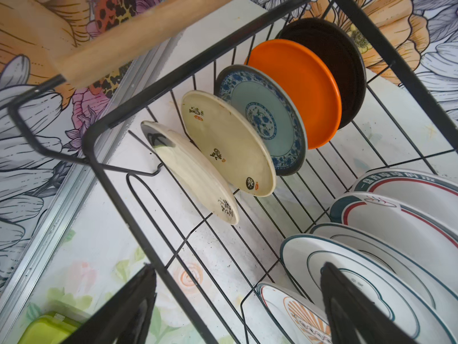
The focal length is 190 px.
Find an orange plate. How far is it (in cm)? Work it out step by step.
Pixel: (284, 59)
Opposite edges: (269, 40), (335, 132)
Apparent size = sqrt((335 - 269)**2 + (132 - 40)**2) = 113 px
Physical size ~ 12.8 cm
Depth = focal length * physical size / apparent size = 190 * 12.8 / 113 = 21.5 cm
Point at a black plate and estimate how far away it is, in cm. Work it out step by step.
Pixel: (320, 35)
Opposite edges: (301, 19), (360, 106)
Apparent size = sqrt((360 - 301)**2 + (106 - 19)**2) = 105 px
Physical size ~ 12.0 cm
Depth = focal length * physical size / apparent size = 190 * 12.0 / 105 = 21.7 cm
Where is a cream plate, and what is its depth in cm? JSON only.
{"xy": [226, 139], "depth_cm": 24.8}
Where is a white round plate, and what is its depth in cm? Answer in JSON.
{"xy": [221, 205], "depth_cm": 21.2}
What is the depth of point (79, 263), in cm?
26.6
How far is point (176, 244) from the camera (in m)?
0.29
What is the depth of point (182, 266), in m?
0.28
